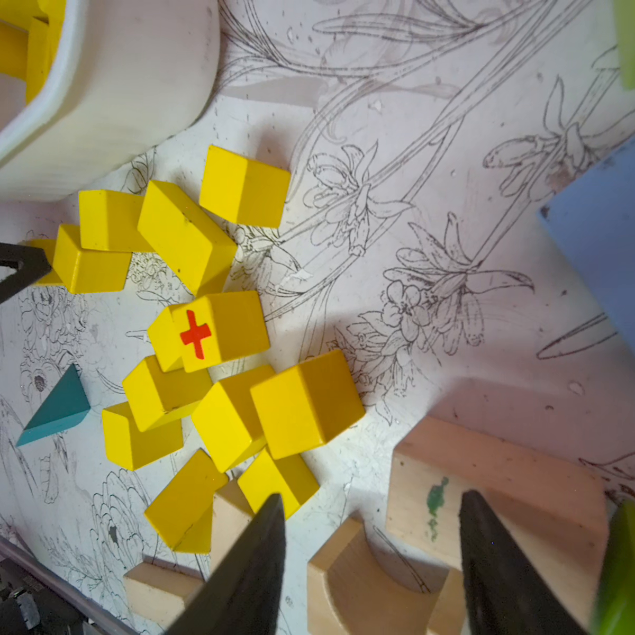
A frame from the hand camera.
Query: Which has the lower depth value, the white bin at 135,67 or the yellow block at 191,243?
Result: The white bin
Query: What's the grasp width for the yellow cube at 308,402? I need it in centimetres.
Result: 2.8 cm
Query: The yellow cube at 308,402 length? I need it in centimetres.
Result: 4.0 cm
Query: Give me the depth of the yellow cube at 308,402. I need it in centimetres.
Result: 13.1 cm
